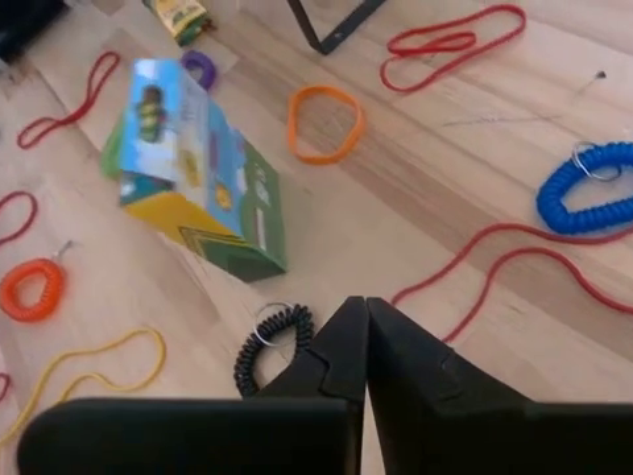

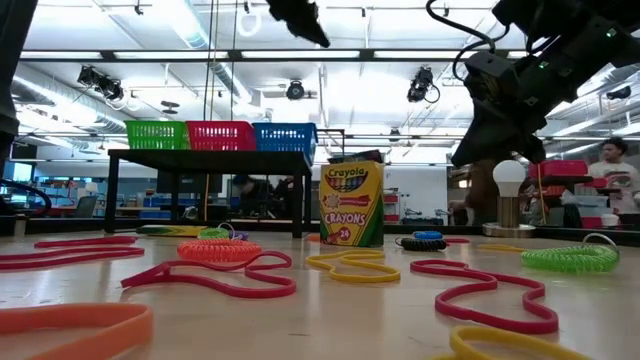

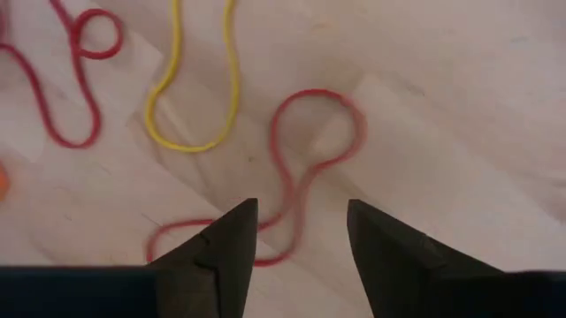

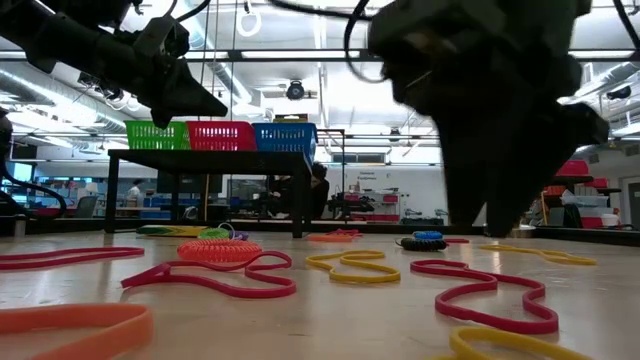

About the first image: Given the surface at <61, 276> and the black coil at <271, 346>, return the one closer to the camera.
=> The black coil at <271, 346>
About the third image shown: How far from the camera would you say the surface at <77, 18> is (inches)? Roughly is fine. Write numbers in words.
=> Five inches
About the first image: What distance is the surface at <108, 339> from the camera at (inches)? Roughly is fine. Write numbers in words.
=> Eleven inches
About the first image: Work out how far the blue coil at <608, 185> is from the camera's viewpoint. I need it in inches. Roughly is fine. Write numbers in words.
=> Eight inches
